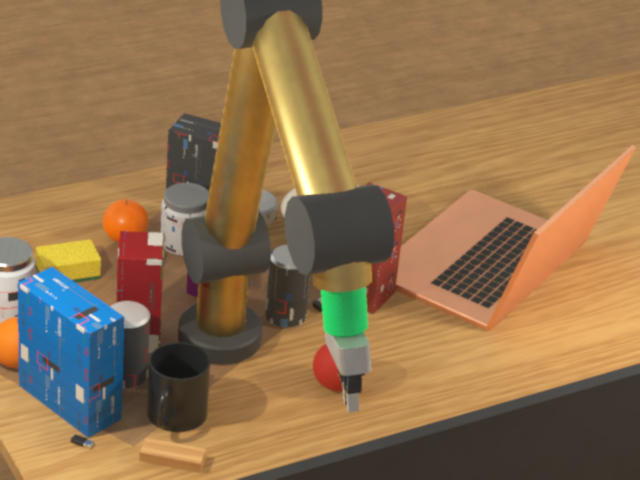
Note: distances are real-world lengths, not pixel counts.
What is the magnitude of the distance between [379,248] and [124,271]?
595 mm

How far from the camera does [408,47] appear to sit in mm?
5101

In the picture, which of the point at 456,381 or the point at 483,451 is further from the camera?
the point at 456,381

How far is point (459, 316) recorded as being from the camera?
301.8 centimetres

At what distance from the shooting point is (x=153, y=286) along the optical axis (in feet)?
9.210

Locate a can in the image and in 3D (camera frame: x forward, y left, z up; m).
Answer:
(286,291), at (2.917, 0.053, -0.081)

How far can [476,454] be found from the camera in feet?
8.516

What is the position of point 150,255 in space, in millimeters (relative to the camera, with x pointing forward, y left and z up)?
(2789, 255, -23)

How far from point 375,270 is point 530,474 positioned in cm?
46.1

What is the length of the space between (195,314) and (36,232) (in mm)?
379

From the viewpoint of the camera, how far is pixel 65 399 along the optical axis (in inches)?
106.51

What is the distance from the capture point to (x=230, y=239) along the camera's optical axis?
275.6cm

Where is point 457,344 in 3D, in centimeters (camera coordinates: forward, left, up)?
(296.4, -22.0, -16.7)

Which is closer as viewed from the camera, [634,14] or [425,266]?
[425,266]

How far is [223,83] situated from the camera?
4.849 metres

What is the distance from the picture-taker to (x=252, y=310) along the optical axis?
2.935 metres

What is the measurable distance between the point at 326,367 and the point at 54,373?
40.8cm

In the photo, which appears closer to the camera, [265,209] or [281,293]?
[281,293]
